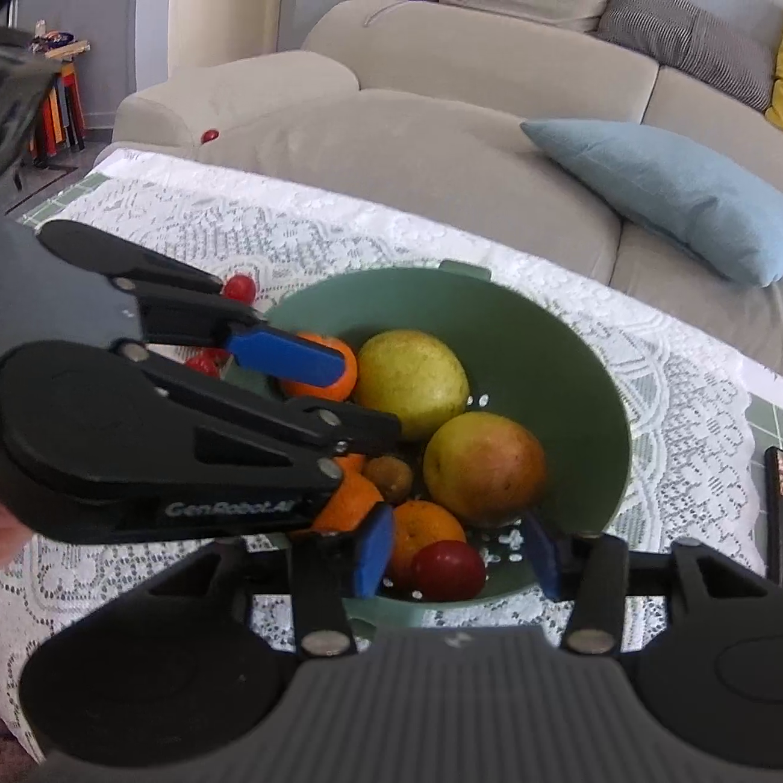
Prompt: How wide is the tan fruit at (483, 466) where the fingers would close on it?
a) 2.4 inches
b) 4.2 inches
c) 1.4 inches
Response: a

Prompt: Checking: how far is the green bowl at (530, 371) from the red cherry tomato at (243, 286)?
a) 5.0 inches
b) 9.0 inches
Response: b

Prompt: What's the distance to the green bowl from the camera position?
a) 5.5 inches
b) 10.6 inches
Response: b

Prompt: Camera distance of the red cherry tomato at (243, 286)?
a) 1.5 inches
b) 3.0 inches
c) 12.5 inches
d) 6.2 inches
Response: c

